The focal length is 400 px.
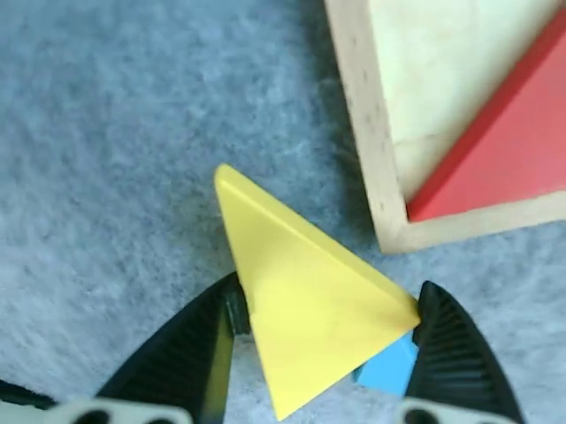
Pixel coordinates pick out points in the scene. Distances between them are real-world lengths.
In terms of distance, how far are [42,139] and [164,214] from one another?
0.132ft

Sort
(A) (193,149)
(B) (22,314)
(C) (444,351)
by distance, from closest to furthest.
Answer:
1. (C) (444,351)
2. (A) (193,149)
3. (B) (22,314)

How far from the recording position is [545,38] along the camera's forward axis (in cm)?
9.4

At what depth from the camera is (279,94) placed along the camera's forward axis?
0.109 m

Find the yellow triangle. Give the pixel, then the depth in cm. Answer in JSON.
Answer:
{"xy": [305, 309], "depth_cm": 11.1}

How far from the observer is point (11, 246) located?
0.133 meters

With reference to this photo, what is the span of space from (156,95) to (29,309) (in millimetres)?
95

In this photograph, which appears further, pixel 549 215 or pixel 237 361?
pixel 237 361

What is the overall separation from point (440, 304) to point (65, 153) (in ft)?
0.378

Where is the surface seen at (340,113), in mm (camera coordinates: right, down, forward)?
(13, -28, 111)

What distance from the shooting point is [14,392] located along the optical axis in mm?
161

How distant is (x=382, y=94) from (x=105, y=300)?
11.6 cm

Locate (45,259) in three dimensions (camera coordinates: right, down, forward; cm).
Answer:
(-8.3, 1.6, 13.5)

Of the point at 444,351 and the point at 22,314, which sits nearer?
the point at 444,351

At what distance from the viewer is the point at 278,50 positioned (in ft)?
0.343

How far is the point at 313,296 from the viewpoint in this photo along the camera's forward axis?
0.355 feet

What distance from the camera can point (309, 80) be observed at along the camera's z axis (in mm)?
107

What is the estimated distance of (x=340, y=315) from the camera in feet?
0.363
